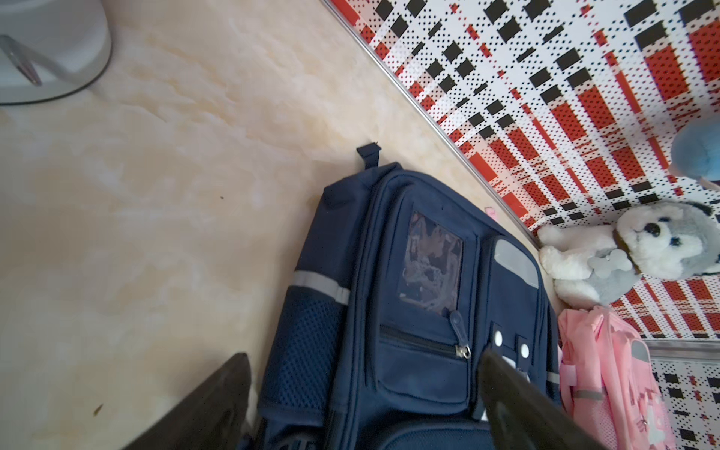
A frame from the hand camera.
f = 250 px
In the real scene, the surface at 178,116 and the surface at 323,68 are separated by 181 millimetres, point to point.
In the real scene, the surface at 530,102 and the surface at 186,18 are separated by 453 millimetres, point to point.
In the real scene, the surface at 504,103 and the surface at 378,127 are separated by 227 millimetres, point to point.
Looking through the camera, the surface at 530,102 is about 393 millimetres away.
